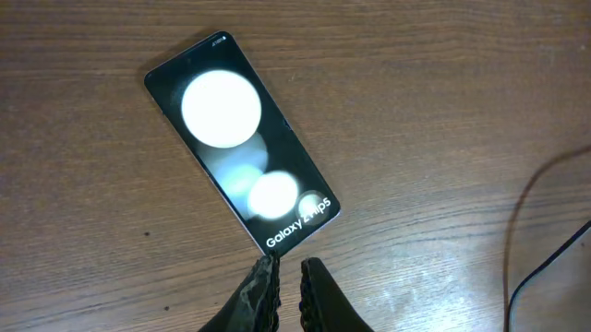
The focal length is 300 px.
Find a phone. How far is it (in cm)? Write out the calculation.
Pixel: (206, 87)
Endpoints: (183, 52), (305, 238)
Span in the image = √((305 − 183)² + (238 − 52)²) = 222 px
Physical span ≈ 16.3 cm
Distance = focal length × physical span / span in the image = 300 × 16.3 / 222 = 22.0 cm
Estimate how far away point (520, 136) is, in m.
0.285
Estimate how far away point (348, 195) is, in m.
0.249
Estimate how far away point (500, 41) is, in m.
0.277
